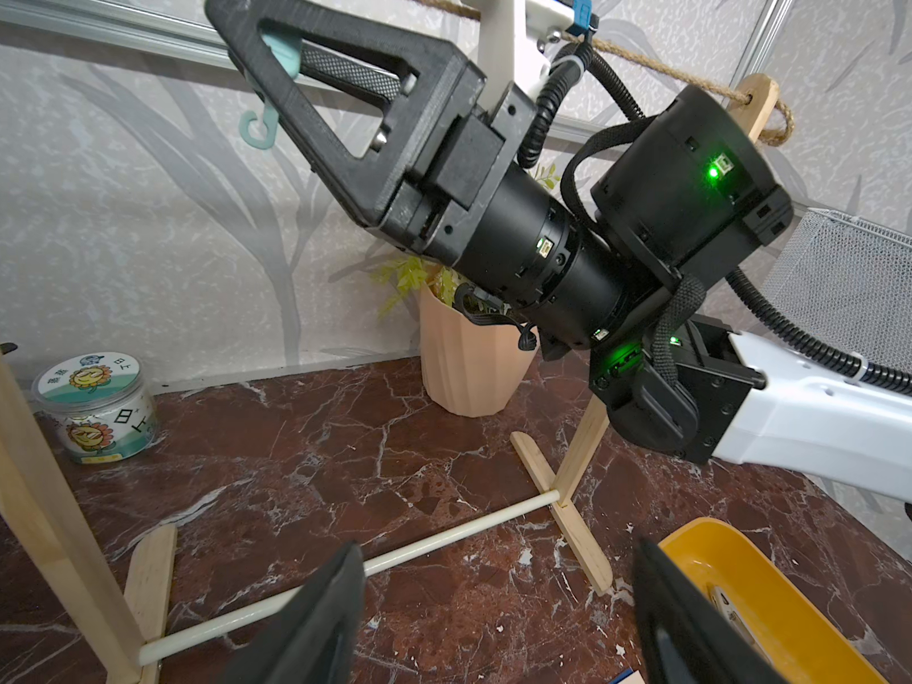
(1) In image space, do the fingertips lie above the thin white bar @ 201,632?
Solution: Yes.
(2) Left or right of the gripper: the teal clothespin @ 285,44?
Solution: Left, judging by the image.
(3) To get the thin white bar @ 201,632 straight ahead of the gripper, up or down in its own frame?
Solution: To aim directly at the thin white bar @ 201,632, the end effector must shift, in its own frame, down.
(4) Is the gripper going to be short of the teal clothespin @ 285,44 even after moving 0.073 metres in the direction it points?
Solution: yes
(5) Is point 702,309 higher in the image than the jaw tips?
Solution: Yes.
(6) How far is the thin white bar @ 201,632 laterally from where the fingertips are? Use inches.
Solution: It comes to 9.5 inches left.
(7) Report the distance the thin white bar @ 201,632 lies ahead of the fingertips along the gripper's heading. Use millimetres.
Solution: I'd say 115 millimetres.
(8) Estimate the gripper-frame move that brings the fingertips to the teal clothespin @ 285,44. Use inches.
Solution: Move the gripper 3.0 inches left, 4.5 inches up and 4.2 inches forward.
